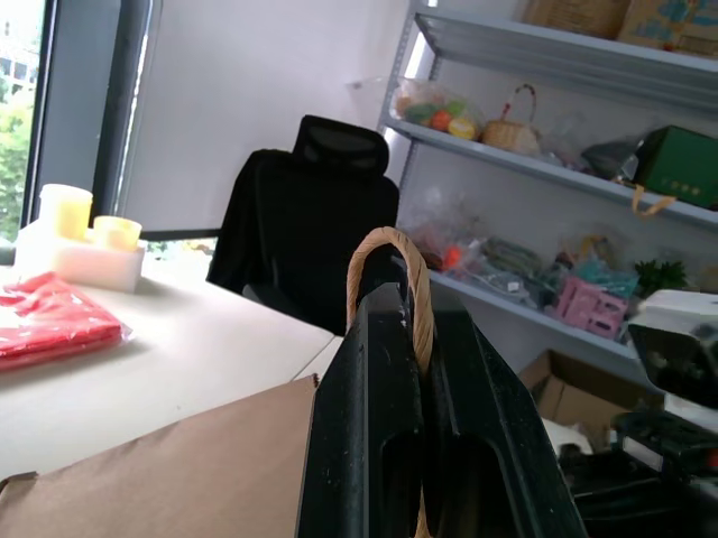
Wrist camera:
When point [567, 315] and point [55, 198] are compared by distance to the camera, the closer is point [55, 198].
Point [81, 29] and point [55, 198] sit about 0.51 m from each other.
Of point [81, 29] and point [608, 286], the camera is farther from point [608, 286].
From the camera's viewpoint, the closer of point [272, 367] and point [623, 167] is point [272, 367].
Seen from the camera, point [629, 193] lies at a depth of 1.31 m.
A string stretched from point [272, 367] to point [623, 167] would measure 1.29 m.
